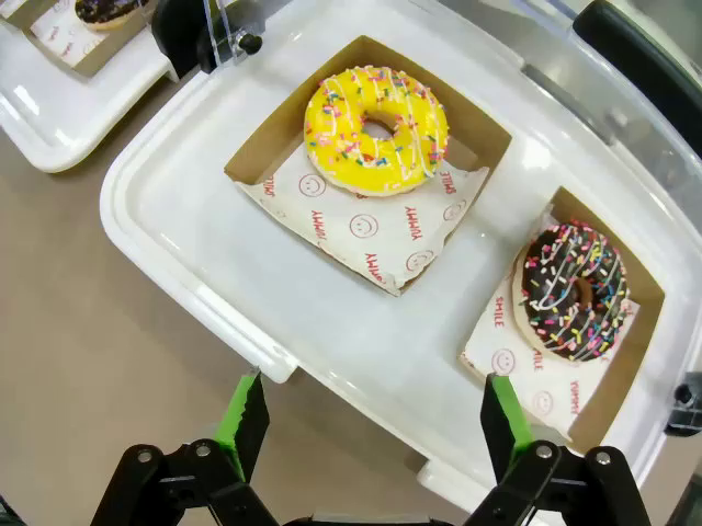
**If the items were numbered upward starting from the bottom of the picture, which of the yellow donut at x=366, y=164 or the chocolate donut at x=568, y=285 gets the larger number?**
the yellow donut

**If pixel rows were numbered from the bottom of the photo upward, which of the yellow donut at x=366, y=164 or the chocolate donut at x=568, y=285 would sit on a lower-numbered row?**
the chocolate donut

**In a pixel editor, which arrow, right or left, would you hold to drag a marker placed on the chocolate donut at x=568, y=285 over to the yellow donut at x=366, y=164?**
left

